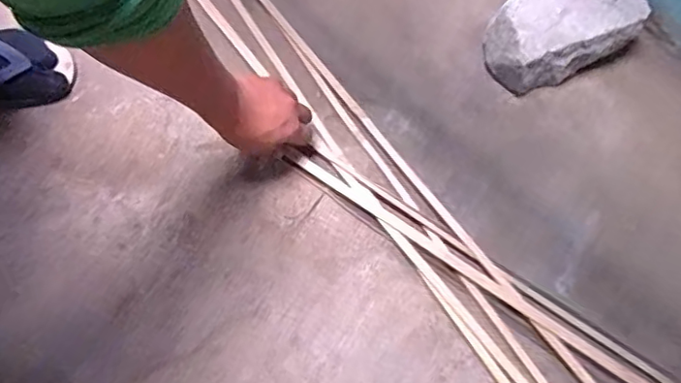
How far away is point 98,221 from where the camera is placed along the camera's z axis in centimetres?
70.5

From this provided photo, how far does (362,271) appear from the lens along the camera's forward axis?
70.9 cm

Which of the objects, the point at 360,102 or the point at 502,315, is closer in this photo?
the point at 502,315

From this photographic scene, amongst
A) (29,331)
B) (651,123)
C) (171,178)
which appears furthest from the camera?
(651,123)

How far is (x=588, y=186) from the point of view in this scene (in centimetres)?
77.7

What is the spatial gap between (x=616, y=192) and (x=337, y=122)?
357mm

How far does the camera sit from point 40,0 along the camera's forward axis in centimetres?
34.6

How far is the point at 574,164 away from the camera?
0.79 metres

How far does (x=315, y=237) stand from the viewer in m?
0.72

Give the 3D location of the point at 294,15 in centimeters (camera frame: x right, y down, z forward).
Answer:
(-6.7, -24.8, 83.0)

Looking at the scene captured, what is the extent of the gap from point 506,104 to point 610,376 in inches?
13.72

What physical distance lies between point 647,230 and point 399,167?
312 mm

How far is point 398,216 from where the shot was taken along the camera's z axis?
2.372ft

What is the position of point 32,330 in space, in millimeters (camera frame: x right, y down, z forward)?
(-348, 155, 652)

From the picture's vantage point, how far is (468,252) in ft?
2.34

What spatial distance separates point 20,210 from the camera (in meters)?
0.70

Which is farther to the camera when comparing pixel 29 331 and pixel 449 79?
pixel 449 79

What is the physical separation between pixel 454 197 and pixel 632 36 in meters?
0.33

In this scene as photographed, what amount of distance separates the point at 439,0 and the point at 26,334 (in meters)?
0.70

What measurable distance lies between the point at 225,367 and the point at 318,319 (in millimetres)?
115

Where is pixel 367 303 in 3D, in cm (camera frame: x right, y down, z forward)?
(2.9, 12.8, 69.7)

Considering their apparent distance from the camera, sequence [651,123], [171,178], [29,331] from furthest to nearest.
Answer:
[651,123] > [171,178] > [29,331]
